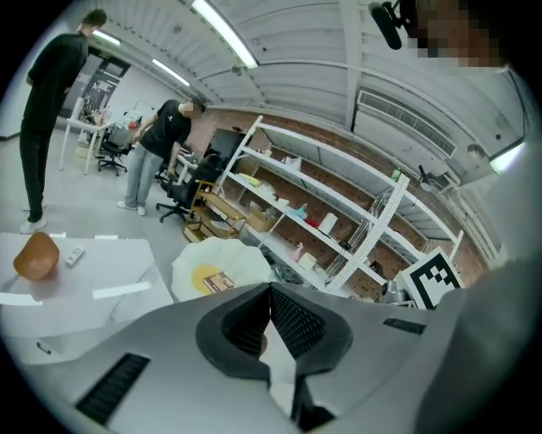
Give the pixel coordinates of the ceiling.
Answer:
(279,33)

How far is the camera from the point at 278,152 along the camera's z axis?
2125 millimetres

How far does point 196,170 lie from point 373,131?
2.362 meters

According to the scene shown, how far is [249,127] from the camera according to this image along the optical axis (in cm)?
248.1

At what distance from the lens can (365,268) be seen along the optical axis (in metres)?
1.016

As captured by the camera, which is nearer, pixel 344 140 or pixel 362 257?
pixel 362 257

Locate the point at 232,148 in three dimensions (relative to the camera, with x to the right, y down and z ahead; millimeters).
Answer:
(-637, -1142, 1970)

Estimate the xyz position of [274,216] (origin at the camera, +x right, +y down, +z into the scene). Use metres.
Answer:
(0.057, 0.003, 1.596)

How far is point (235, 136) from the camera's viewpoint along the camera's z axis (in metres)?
1.965

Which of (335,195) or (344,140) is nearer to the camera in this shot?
(335,195)

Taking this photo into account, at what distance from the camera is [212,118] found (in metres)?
3.086

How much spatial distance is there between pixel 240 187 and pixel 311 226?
164.8 cm

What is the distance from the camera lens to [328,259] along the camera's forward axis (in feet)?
5.629

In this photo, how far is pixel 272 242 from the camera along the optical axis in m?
1.486

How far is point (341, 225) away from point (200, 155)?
10.472ft

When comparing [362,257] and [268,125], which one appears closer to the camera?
[362,257]

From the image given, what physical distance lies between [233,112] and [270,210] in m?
3.091

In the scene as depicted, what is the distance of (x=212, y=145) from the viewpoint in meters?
2.253
